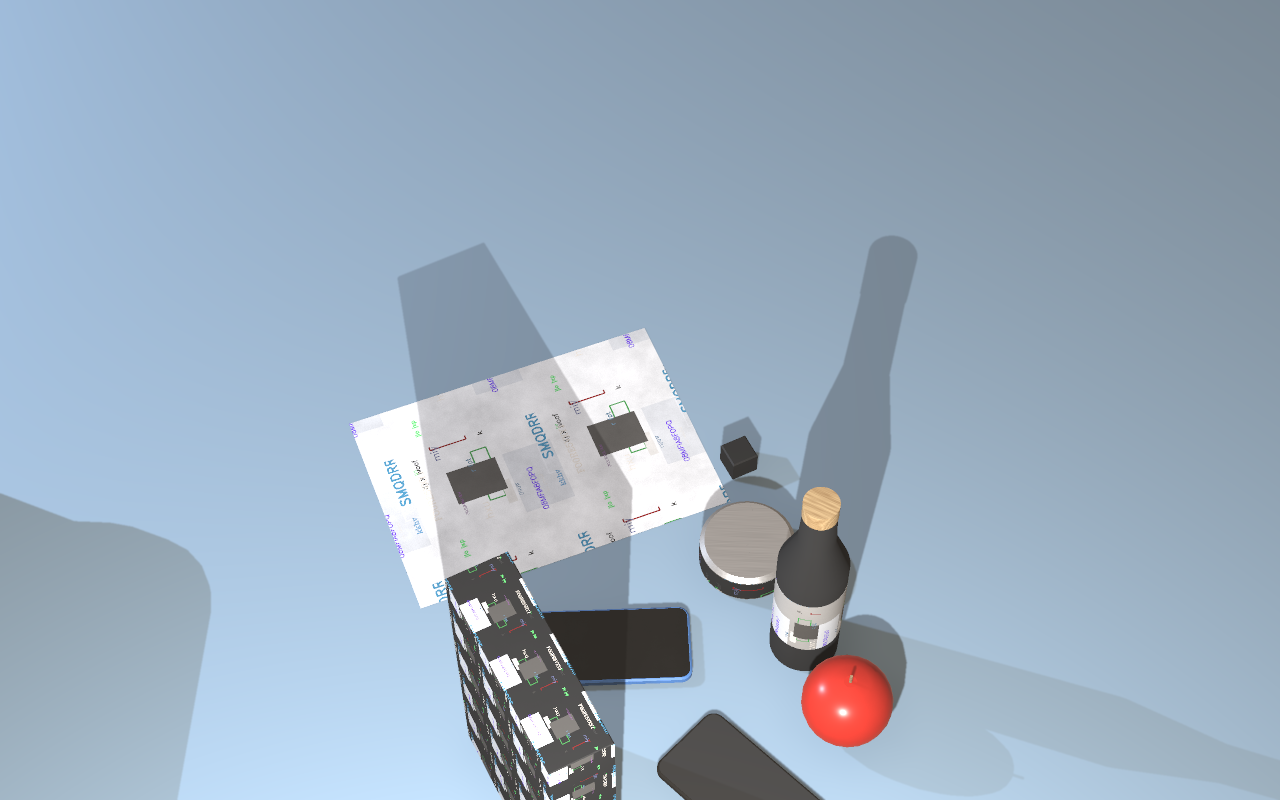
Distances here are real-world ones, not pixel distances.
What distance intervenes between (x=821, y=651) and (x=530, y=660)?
361mm

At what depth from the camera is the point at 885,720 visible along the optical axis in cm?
179.6

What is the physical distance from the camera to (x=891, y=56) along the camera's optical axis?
7.455 feet

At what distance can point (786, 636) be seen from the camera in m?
1.831

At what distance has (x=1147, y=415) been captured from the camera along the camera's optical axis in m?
2.019

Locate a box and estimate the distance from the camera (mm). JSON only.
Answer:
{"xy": [524, 692], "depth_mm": 1557}

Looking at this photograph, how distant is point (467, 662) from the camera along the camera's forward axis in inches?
65.81

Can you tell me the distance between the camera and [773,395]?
2.031 metres

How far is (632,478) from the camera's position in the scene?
1980mm

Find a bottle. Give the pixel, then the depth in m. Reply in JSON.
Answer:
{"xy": [810, 586], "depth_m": 1.751}

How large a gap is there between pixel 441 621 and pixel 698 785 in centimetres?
27.4

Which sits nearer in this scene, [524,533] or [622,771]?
[622,771]

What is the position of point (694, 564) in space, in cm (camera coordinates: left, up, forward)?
(-4.9, -14.7, 193.0)

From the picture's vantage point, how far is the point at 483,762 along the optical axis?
181.6cm

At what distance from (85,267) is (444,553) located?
1.608ft

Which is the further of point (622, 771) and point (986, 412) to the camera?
point (986, 412)

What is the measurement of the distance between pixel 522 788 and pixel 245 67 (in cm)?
93.9

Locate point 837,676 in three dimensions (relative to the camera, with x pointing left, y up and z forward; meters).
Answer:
(-0.164, -0.229, 1.790)
